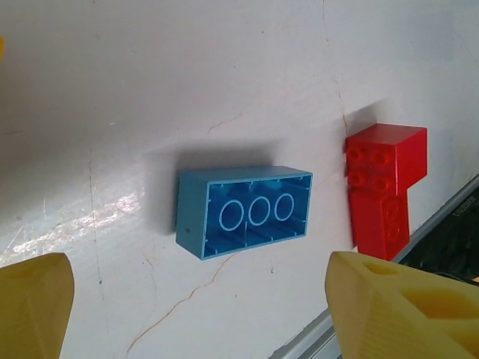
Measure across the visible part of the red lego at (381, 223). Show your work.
Actual span ≈ 3.7 cm
Edge pixels: (352, 226), (407, 221)
Span in the image = sqrt((407 - 352)^2 + (226 - 221)^2) = 55 px
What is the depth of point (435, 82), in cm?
29.0
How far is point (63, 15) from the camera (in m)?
0.124
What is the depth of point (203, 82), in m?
0.161
